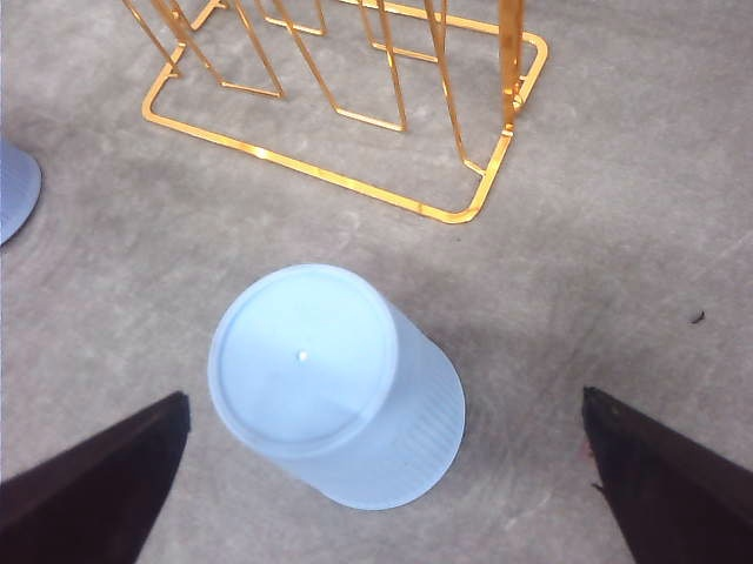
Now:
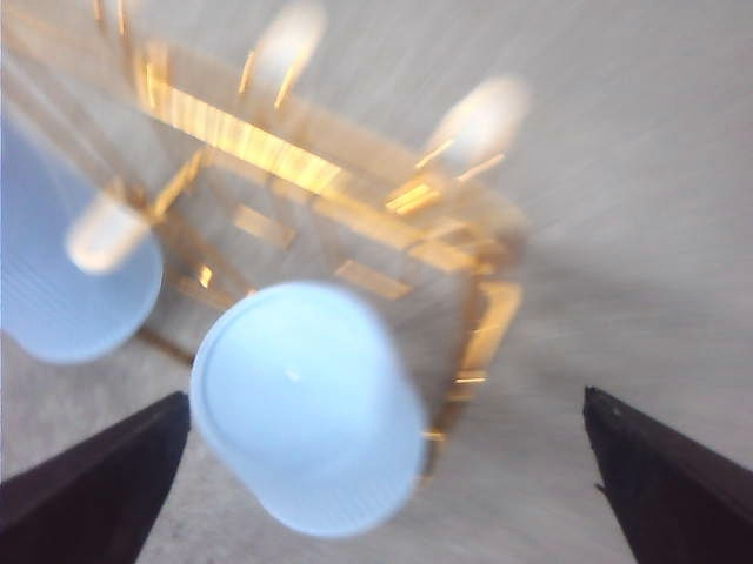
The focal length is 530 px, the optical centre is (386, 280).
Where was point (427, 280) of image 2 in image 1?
[462, 44]
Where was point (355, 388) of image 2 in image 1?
moved
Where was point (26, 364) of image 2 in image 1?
[91, 173]
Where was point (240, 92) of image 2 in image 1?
out of view
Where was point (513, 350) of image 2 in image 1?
[555, 89]
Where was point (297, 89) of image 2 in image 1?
out of view
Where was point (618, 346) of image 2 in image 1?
[661, 69]
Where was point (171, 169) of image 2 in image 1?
out of view
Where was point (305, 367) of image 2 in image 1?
moved
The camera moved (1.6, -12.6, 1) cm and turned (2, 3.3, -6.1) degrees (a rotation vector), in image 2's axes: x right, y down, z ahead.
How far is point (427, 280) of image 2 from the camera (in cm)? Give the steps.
Same point in image 1: (462, 44)
Lens distortion: small
With the camera's turn undone = (462, 44) rotated by (-2, -3.3, 6.1) degrees = (453, 75)
Disparity in y = 75 − 280 = -205 px
Pixels from centre = 75 − 280 = -205 px
Depth = (focal length × move down − pixels from centre × move ahead) ÷ disparity = (530 × (-12.6) − (-205) × 1) ÷ (-205) = (-6678 − (-205)) ÷ (-205) = -6473 ÷ (-205) = 31.6 cm
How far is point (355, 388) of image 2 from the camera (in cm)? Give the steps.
Same point in image 1: it moved, so can't triangulate
Depth by eye ≈ 14.6 cm
